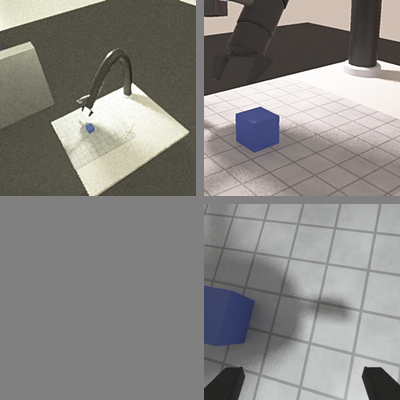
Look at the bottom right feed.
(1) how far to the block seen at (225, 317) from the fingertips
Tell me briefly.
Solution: The gap between the jaw tips and the block seen at (225, 317) is about 7.8 centimeters.
